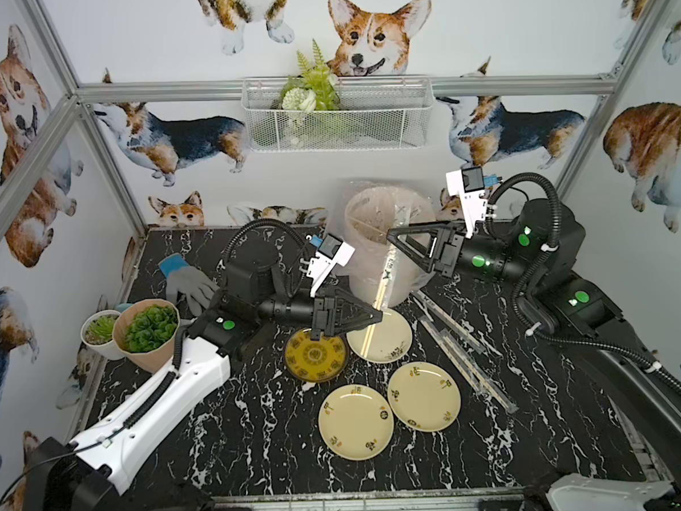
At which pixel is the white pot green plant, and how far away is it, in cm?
(97, 327), 90.9 cm
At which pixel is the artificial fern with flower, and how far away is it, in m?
(311, 105), 0.830 m
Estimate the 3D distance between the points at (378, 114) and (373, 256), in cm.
28.9
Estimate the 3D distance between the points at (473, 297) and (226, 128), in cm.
74.8
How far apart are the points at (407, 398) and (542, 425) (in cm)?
27.8
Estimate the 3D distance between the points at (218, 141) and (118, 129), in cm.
23.7
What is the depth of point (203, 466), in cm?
82.7
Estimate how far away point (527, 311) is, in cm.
51.2
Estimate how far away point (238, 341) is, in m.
0.543
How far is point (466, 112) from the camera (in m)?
1.025
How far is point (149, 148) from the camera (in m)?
1.079
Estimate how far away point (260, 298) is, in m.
0.581
